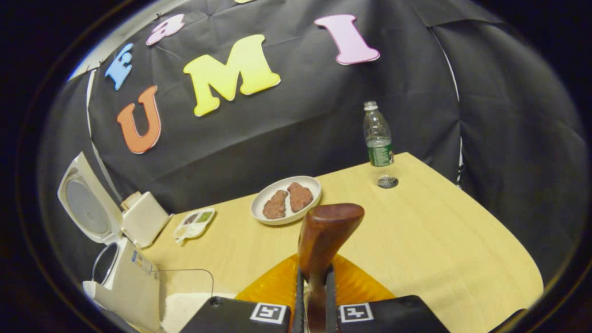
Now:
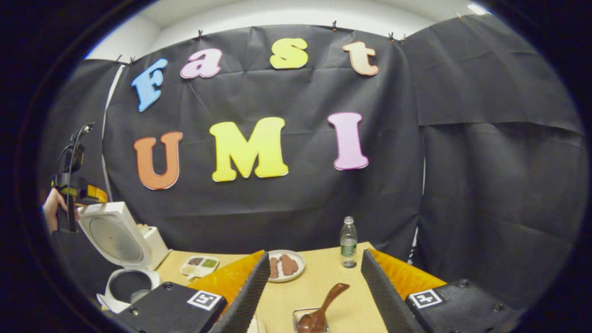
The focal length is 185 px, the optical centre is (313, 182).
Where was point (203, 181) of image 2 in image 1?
[187, 122]
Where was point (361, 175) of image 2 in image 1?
[376, 73]
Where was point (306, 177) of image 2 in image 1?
[304, 80]
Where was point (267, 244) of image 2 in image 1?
[276, 176]
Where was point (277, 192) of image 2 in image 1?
[272, 107]
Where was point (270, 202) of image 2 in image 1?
[267, 122]
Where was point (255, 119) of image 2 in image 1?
[230, 43]
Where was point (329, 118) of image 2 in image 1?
[316, 22]
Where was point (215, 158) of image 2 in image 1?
[194, 93]
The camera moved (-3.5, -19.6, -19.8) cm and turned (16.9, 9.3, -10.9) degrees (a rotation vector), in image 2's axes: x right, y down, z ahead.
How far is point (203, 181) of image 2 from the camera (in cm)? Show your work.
Same point in image 1: (187, 122)
Lens distortion: too large to triangulate
Estimated depth: about 74.4 cm
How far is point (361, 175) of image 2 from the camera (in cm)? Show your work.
Same point in image 1: (376, 73)
Lens distortion: too large to triangulate
Estimated depth: about 88.3 cm
